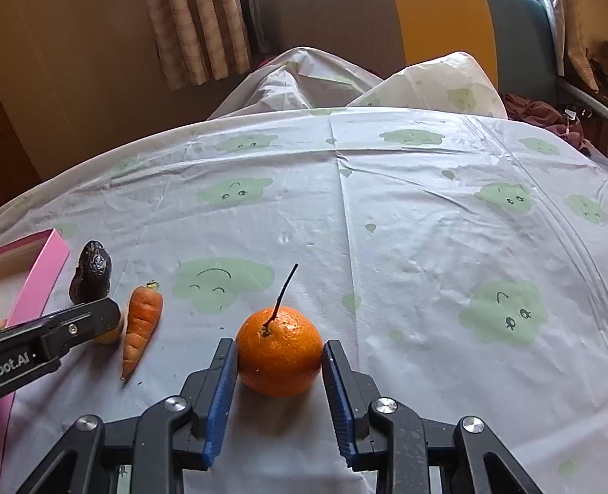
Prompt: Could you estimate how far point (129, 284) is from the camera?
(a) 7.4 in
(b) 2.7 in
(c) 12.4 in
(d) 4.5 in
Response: a

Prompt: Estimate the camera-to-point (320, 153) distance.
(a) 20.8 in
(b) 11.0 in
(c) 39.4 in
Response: b

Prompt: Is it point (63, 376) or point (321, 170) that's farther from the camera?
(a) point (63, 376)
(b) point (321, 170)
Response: b

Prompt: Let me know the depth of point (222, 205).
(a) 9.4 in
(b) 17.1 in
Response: a

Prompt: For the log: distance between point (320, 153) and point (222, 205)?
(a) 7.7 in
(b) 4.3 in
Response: b

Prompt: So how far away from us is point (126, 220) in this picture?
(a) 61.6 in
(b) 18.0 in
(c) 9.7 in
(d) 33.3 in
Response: c

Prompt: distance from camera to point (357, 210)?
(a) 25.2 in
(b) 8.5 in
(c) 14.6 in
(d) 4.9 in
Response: b

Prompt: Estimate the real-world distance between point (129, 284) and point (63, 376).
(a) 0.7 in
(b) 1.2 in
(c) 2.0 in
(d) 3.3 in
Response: d

